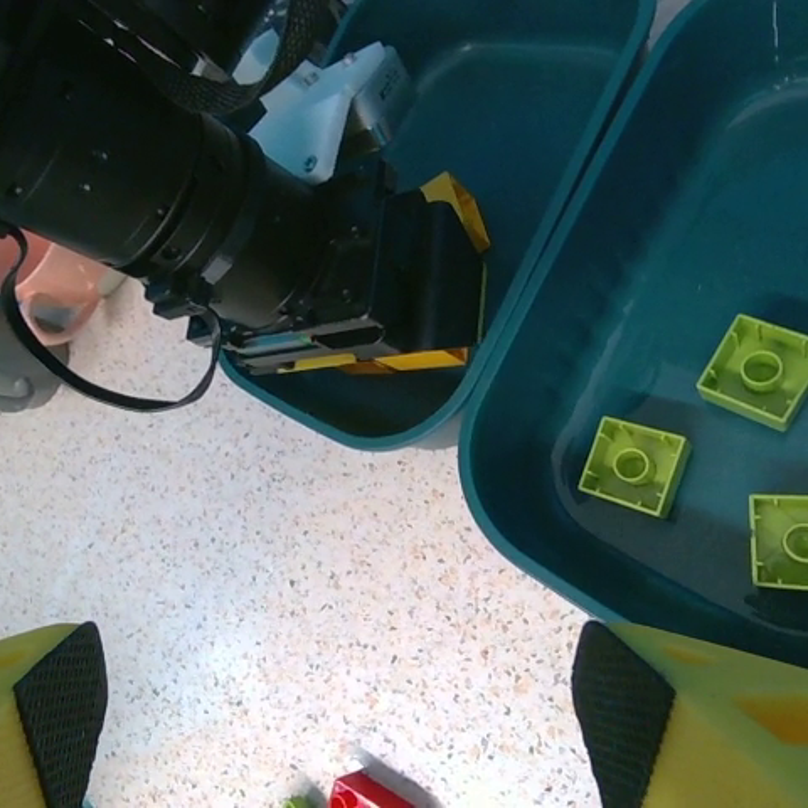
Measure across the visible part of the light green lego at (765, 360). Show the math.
Actual size ≈ 3.4 cm
Opposite edges: (740, 413), (782, 328)
Apparent size = √((782 − 740)² + (413 − 328)²) = 95 px
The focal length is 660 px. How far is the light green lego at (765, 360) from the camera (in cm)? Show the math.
Distance = focal length × actual size / apparent size = 660 × 3.4 / 95 = 23.6 cm
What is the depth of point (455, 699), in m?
0.301
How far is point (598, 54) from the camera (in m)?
0.326
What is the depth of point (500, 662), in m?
0.293
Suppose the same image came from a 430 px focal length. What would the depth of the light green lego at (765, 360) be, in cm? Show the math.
Distance = focal length × actual size / apparent size = 430 × 3.4 / 95 = 15.4 cm
